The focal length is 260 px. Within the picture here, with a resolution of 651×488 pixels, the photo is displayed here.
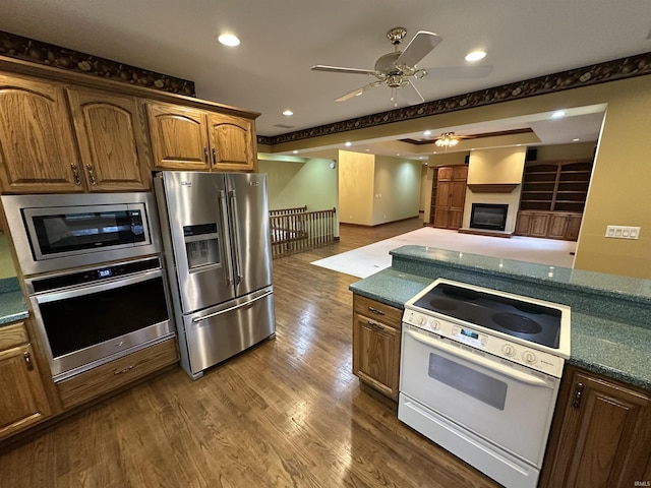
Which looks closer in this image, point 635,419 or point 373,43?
point 635,419

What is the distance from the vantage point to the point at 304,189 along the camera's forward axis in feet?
28.0

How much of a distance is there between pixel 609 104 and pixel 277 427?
4.22 m

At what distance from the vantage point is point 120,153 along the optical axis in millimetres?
1896

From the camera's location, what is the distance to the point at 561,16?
1779 mm

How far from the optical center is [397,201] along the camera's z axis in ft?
35.4

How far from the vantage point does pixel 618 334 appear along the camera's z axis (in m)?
1.36

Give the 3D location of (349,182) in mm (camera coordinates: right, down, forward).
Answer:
(910, -2342, 9922)

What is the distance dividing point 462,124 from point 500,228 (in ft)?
19.7

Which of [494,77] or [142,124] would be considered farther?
[494,77]

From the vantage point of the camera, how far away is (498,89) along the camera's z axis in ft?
10.3

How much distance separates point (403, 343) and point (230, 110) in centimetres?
241

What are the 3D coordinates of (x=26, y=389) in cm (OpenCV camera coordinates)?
(-194, 95, 169)

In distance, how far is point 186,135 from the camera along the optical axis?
2.16 metres

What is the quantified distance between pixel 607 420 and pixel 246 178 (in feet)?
8.84

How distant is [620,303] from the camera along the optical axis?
4.80ft

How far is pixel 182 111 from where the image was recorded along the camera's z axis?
2121 millimetres

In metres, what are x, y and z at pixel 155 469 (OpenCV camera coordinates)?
(-1.04, 1.37, 1.59)

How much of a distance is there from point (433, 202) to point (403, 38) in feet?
28.5

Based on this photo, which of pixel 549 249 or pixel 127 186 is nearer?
pixel 127 186

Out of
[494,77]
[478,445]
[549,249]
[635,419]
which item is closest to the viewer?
[635,419]

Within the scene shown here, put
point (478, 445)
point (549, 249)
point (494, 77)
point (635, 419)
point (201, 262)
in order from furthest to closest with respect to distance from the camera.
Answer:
point (549, 249)
point (494, 77)
point (201, 262)
point (478, 445)
point (635, 419)

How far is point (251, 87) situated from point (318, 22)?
4.94ft
